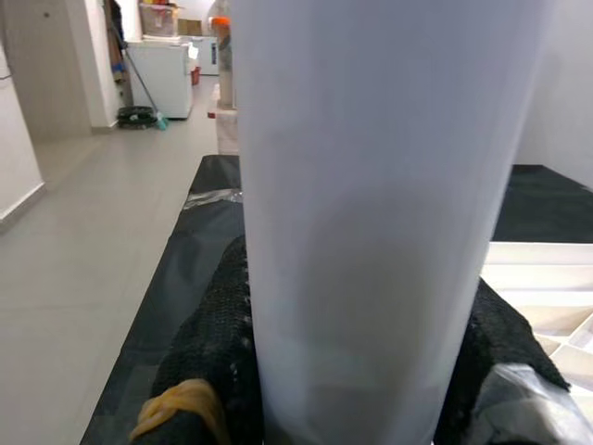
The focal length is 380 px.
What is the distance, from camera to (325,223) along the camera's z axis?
58 mm

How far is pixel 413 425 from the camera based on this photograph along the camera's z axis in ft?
0.196

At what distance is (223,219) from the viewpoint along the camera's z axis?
0.566 m

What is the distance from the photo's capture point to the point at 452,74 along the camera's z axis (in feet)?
0.157

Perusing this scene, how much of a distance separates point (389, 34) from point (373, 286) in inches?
1.41

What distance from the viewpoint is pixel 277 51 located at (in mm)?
51

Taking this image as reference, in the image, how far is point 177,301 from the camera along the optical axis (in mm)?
401

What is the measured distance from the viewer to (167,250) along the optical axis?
19.17 inches

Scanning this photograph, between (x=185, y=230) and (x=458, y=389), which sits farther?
(x=185, y=230)

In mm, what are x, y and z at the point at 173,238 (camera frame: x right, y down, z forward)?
(-172, 29, 511)

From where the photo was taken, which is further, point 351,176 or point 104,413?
point 104,413

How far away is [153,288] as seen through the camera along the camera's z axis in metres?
0.421

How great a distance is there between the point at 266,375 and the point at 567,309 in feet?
1.514

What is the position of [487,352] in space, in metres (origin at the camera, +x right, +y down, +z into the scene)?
(0.029, 0.021, 0.059)

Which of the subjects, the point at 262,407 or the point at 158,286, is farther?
the point at 158,286

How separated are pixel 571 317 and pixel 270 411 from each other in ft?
1.473

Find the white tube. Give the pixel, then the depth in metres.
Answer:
(371,213), 0.056 metres
